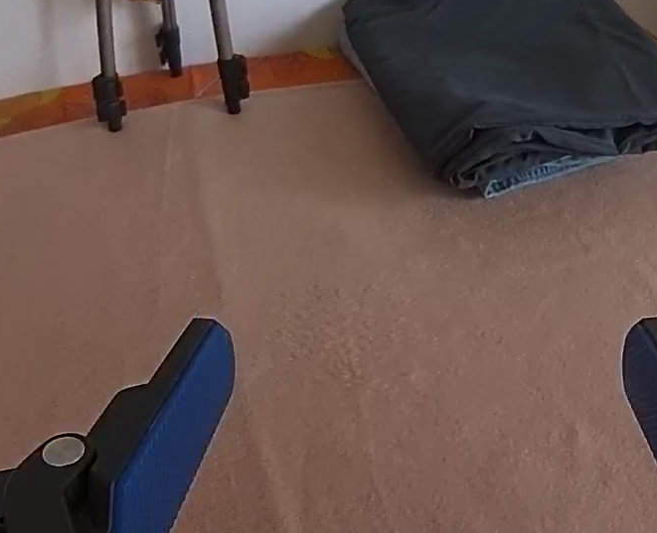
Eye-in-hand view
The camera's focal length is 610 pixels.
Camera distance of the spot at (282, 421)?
Approx. 32.2 cm.
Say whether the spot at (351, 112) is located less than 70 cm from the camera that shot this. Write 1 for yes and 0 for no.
1
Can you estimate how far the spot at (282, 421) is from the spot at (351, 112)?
Approx. 29.8 cm.
